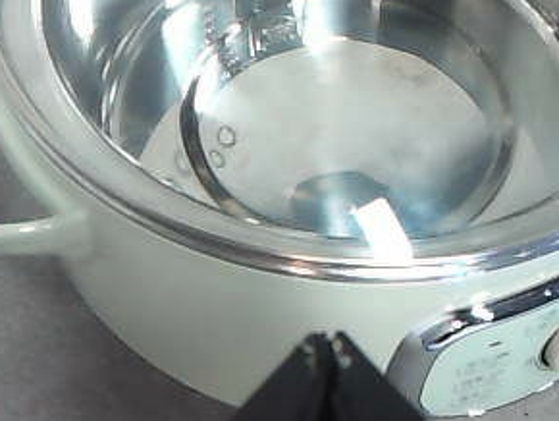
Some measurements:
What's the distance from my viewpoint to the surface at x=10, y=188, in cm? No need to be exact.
Approximately 39cm.
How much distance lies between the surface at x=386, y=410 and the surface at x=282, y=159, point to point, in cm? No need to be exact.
Approximately 25cm.
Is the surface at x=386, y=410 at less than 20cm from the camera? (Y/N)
Y.
